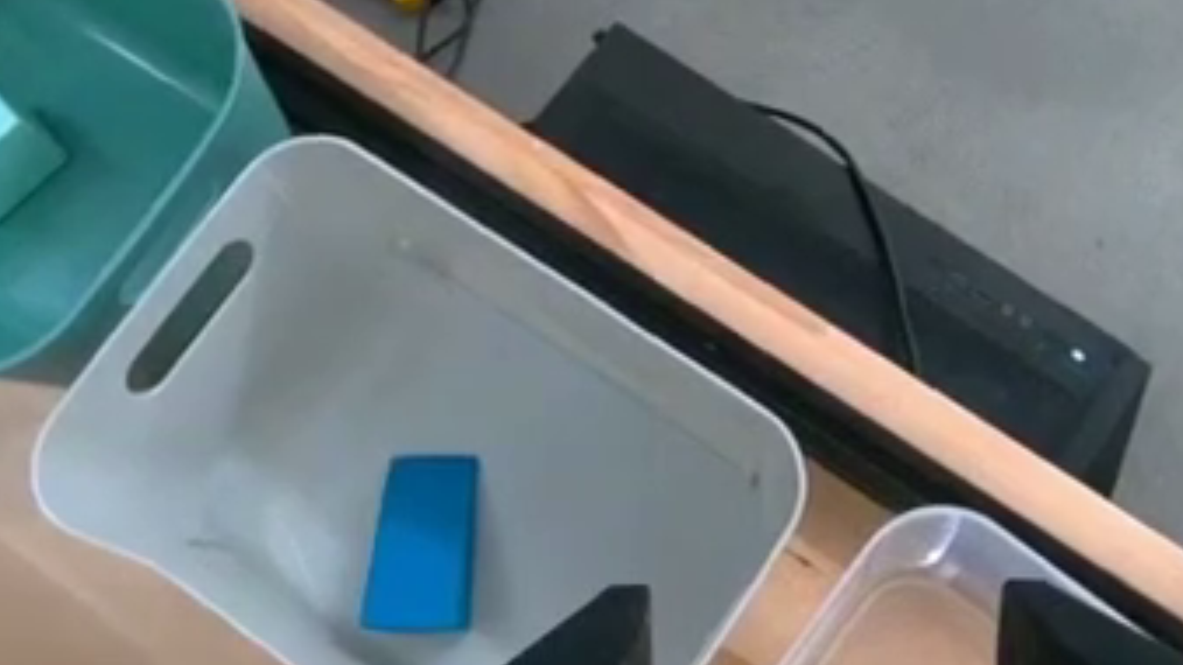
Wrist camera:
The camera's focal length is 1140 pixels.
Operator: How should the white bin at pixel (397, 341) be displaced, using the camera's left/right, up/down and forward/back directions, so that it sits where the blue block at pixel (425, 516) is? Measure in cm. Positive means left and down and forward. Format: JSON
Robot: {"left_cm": -1.7, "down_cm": 6.0, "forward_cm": -2.4}
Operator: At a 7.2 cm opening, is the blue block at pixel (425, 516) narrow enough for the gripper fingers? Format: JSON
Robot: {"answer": true}
